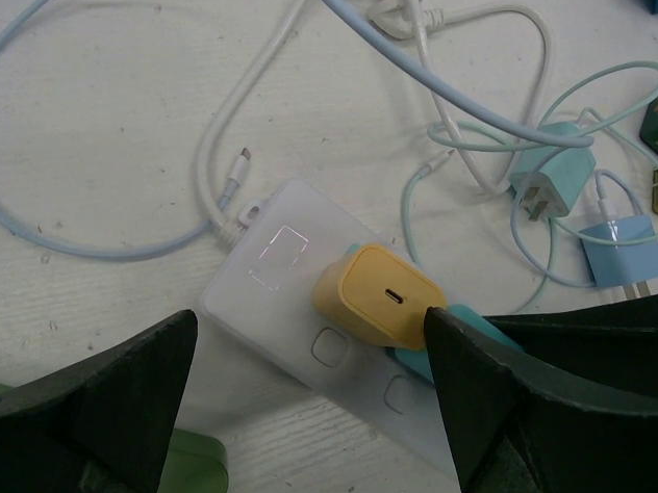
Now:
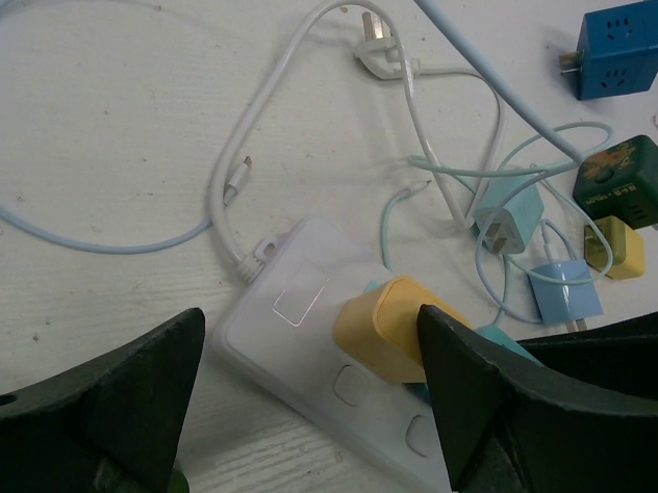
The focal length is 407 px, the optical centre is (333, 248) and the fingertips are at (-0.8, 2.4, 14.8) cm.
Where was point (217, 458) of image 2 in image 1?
[258, 440]
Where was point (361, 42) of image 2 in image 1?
[374, 2]
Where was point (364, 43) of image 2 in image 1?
[377, 3]
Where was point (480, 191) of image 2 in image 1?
[519, 150]
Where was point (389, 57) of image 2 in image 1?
[405, 15]
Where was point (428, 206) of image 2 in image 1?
[460, 173]
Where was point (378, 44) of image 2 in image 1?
[391, 3]
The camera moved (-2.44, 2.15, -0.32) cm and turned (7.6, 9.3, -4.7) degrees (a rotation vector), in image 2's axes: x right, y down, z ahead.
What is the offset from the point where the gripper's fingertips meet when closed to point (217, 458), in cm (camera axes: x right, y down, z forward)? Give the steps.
In image 1: (258, 440)
Lens distortion: small
Corrected for the turn = (258, 440) rotated by (-7.6, -9.3, 4.7) degrees = (158, 512)
Shift in x = 158 - 217 = -59 px
Pixels from centre = 158 - 333 = -175 px
Depth = (focal length * move right - pixels from centre * move ahead) / shift = (407 * (-2.44) - (-175) * (-0.32)) / (-59) = (-993.08 - 56) / (-59) = -1049.08 / (-59) = 17.8 cm
Right of the camera ≈ -5.2 cm
Down from the camera ≈ 9.3 cm
From the fingertips = (right, down, depth) - fingertips = (-5.2, 9.3, 17.8) - (-0.8, 2.4, 14.8) = (-4.4, 6.9, 3.0) cm
Would closing now pinch that exact spot? no
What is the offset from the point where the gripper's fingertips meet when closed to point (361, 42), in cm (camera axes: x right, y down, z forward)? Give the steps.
In image 1: (374, 2)
Lens distortion: small
Corrected for the turn = (374, 2) rotated by (-7.6, -9.3, 4.7) degrees = (324, 73)
Shift in x = 324 - 361 = -37 px
Pixels from centre = 324 - 333 = -9 px
Depth = (focal length * move right - pixels from centre * move ahead) / shift = (407 * (-2.44) - (-9) * (-0.32)) / (-37) = (-993.08 - 2.88) / (-37) = -995.96 / (-37) = 26.9 cm
Right of the camera ≈ 1.9 cm
Down from the camera ≈ -13.8 cm
From the fingertips = (right, down, depth) - fingertips = (1.9, -13.8, 26.9) - (-0.8, 2.4, 14.8) = (2.7, -16.2, 12.1) cm
Would closing now pinch that exact spot? no
